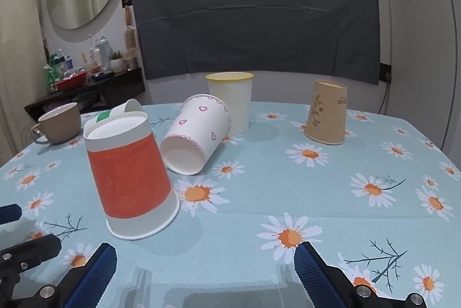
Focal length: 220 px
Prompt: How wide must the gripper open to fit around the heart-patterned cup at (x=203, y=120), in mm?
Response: 57 millimetres

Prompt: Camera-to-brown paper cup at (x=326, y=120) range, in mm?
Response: 277 millimetres

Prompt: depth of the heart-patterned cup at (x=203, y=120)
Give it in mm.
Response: 244 millimetres

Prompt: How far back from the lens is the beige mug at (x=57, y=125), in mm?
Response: 382 millimetres

